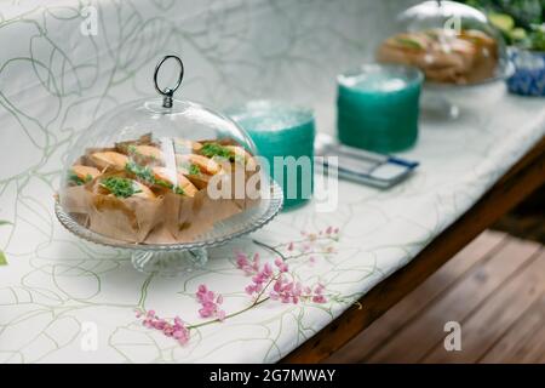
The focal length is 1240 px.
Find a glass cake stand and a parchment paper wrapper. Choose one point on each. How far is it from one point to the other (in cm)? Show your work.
Glass cake stand: pixel (183, 250), depth ≈ 149.8 cm
Parchment paper wrapper: pixel (151, 211), depth ≈ 147.4 cm
Offset across the image ≈ 5.9 cm
Depth offset = 149.8 − 147.4 = 2.4 cm
Distance = √(offset across the image² + depth offset²) = √(5.9² + 2.4²) = 6.4 cm
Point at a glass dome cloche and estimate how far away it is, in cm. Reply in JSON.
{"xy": [165, 182], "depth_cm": 149.4}
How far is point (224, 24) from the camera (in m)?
1.937
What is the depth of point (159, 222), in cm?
148.5
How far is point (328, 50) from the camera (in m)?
2.222
